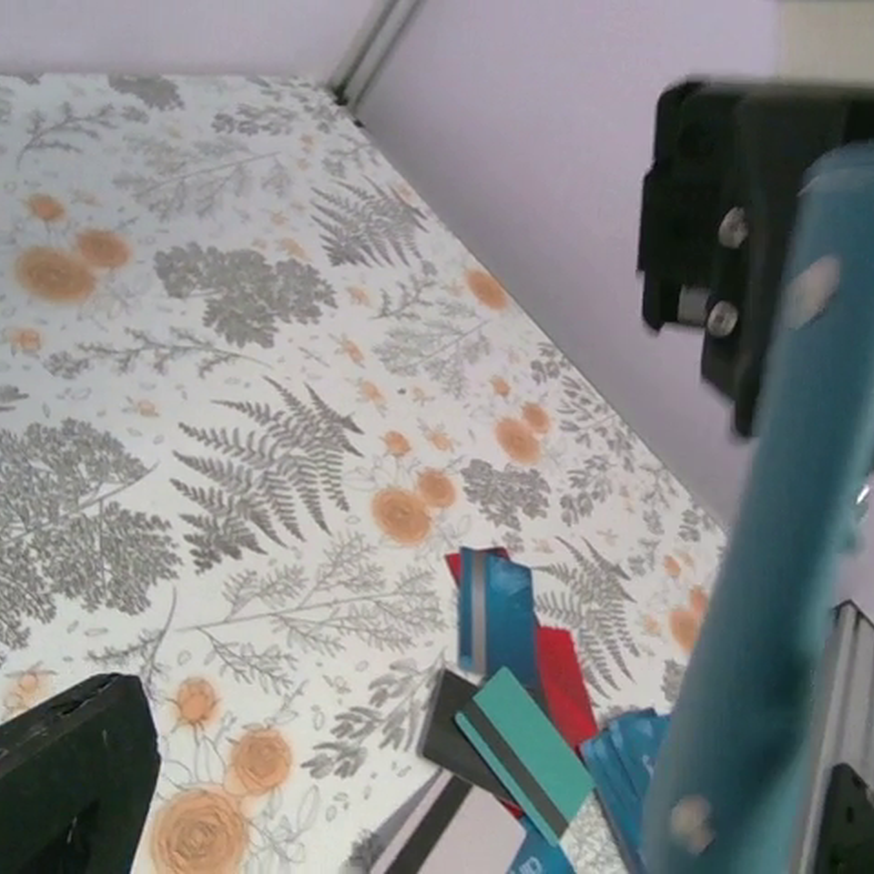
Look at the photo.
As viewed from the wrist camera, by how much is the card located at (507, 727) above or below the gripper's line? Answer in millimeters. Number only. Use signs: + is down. 262
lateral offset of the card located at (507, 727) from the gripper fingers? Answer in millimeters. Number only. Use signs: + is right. -6
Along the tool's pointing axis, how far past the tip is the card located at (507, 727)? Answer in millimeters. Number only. 257
